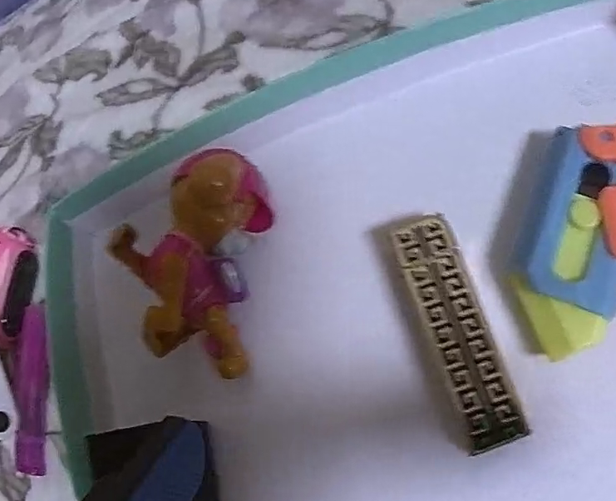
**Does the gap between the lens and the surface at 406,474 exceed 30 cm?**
No.

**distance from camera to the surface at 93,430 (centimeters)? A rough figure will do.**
Close to 18 cm.

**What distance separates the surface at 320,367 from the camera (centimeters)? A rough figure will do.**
Looks like 18 cm.

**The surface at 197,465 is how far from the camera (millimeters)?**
That's 105 mm.

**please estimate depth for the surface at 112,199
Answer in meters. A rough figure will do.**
Roughly 0.22 m.

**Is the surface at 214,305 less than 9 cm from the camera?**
No.

